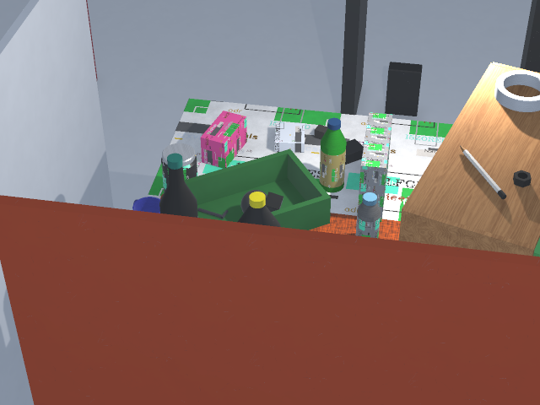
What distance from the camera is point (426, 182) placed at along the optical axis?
1.68 meters

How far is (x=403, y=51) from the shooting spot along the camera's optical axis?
168.83 inches

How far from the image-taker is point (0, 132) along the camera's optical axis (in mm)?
2151

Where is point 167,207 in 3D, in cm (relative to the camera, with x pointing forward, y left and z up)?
(205.1, 20.4, -0.9)

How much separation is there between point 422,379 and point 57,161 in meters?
1.24

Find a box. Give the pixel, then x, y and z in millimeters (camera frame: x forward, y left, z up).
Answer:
(224, 139), at (2434, 109, 149)

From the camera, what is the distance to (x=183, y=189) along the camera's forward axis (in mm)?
2041

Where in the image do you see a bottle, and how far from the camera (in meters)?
[332, 157], 2.334 meters

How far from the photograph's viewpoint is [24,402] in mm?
2469

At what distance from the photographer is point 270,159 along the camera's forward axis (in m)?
2.38

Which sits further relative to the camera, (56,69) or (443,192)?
(56,69)

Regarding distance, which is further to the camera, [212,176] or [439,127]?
[439,127]

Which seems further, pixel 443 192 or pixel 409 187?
pixel 409 187

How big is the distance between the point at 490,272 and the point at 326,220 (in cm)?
88.7

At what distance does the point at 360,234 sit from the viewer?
2.23 metres

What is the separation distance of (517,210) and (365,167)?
0.63 meters

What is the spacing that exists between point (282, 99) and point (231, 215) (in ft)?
5.73

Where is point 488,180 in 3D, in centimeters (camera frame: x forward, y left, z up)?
(167.2, -35.6, 3.5)

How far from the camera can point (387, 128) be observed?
7.636 ft
